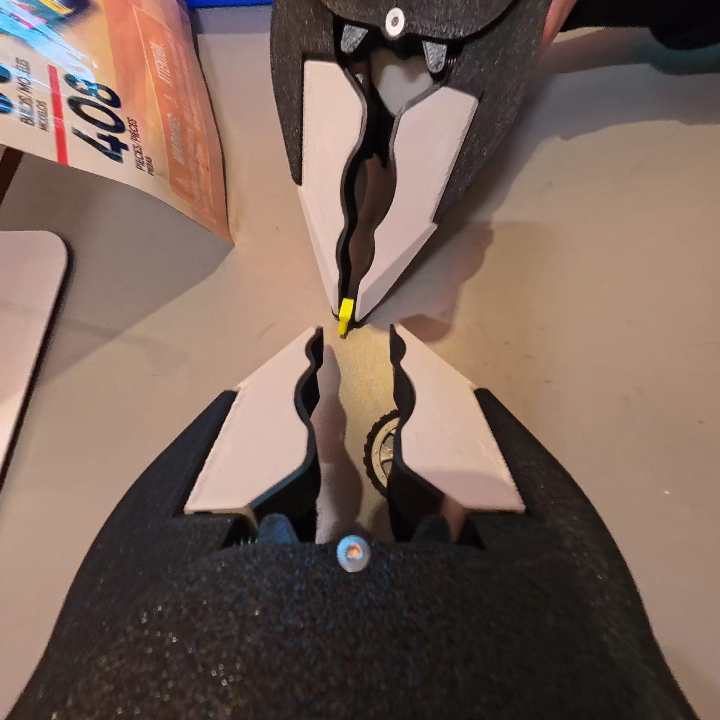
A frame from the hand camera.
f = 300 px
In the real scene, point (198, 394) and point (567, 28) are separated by 27.5 cm, point to point.
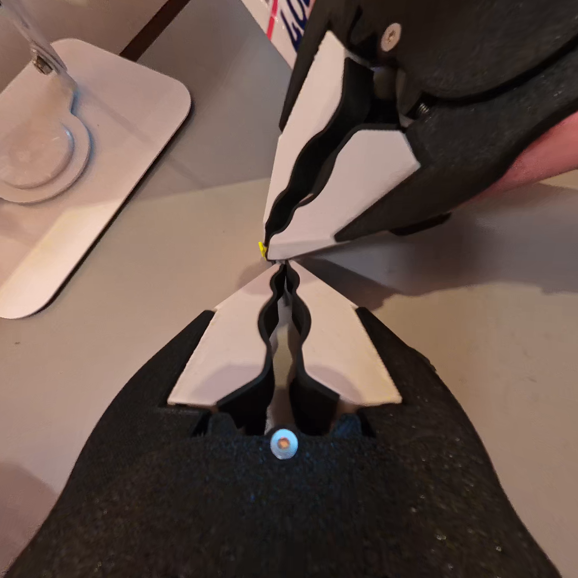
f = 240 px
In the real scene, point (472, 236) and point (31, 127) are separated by 34.5 cm, point to point.
